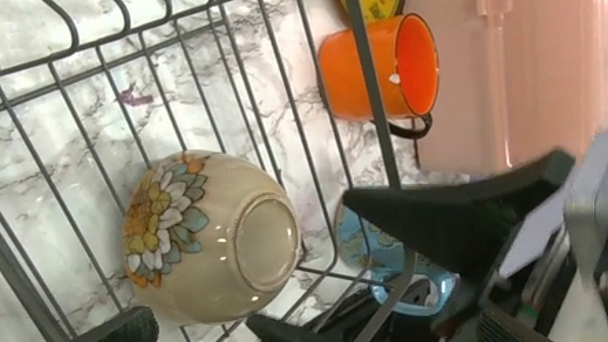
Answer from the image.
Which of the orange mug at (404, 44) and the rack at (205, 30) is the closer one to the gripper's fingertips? the rack
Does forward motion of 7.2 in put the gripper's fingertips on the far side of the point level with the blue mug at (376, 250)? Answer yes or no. no
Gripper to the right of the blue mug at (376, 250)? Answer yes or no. no
